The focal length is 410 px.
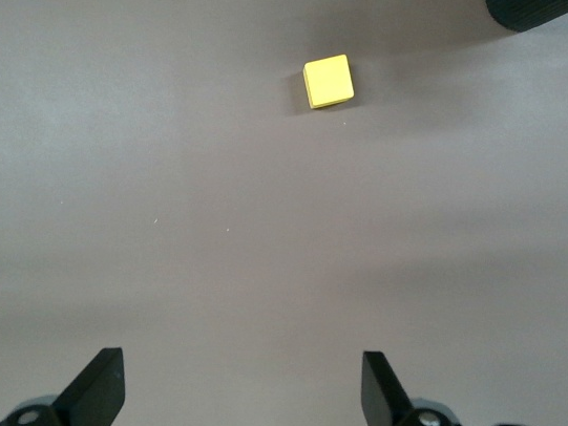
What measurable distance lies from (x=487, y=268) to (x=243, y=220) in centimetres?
34.5

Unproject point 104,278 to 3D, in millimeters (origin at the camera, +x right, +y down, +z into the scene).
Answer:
(-253, 92, 563)

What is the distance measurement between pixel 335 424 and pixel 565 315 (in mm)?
365

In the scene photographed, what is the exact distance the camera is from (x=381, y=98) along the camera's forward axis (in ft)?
1.738

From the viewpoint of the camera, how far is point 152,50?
0.515 metres

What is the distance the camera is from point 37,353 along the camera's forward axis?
0.580 m

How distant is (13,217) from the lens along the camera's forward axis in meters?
0.546

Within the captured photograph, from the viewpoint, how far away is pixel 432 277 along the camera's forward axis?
1.867 feet

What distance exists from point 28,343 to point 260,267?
35.9 cm

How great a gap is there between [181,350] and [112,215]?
217mm

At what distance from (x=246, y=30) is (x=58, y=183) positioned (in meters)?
0.322

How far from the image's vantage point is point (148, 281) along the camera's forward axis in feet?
1.852

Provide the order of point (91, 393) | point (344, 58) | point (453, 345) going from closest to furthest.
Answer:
1. point (91, 393)
2. point (344, 58)
3. point (453, 345)

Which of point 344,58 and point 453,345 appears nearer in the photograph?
point 344,58

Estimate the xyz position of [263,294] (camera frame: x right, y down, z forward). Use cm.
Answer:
(-3.0, 11.4, 57.0)

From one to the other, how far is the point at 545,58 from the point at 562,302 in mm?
334

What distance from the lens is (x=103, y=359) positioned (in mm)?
135

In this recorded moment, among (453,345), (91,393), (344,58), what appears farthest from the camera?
(453,345)

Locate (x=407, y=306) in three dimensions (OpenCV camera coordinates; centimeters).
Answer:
(17.4, 13.2, 57.5)

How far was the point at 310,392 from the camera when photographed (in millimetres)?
596

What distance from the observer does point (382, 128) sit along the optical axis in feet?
1.759

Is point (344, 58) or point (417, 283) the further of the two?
point (417, 283)
